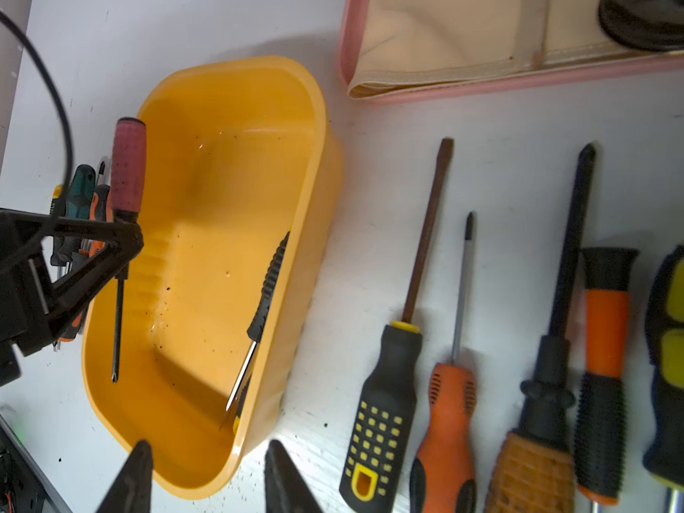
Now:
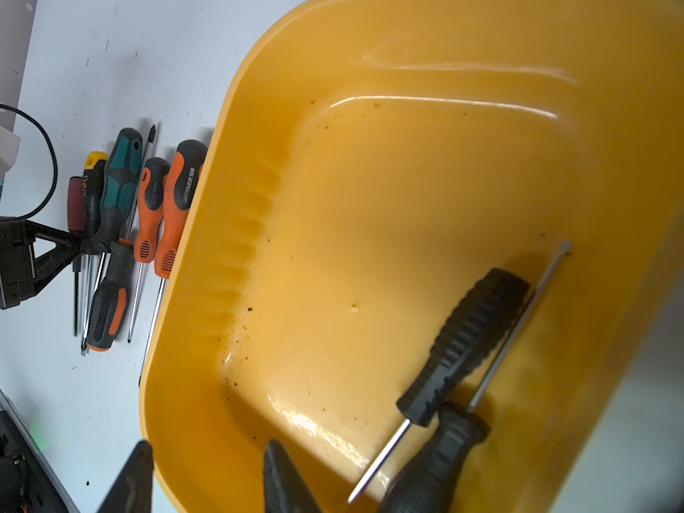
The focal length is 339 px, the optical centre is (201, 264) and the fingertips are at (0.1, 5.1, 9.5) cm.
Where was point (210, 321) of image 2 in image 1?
[140, 298]
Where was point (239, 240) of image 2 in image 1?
[158, 237]
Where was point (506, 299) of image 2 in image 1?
[285, 245]
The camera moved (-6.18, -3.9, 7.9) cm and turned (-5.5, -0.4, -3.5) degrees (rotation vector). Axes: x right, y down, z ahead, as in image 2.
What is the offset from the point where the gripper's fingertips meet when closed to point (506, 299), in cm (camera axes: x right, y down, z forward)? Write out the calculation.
In image 1: (285, 245)
Lens distortion: small
Corrected for the turn = (285, 245) rotated by (5.5, 0.4, 3.5) degrees = (290, 217)
Parallax in x = 290 - 506 = -216 px
Pixels from centre = 290 - 201 = 89 px
Depth = (focal length · move right - pixels from centre · move ahead) / parallax = (339 · (-6.18) - 89 · 7.9) / (-216) = (-2095.02 - 703.1) / (-216) = -2798.12 / (-216) = 13.0 cm
Right of the camera = (x - centre x) · depth / focal length = (506 - 201) · 13.0 / 339 = 11.7 cm
Down from the camera = (y - centre y) · depth / focal length = (299 - 264) · 13.0 / 339 = 1.3 cm
From the fingertips = (right, down, depth) - fingertips = (11.7, 1.3, 13.0) - (0.1, 5.1, 9.5) = (11.6, -3.8, 3.5) cm
Between the fingers? no
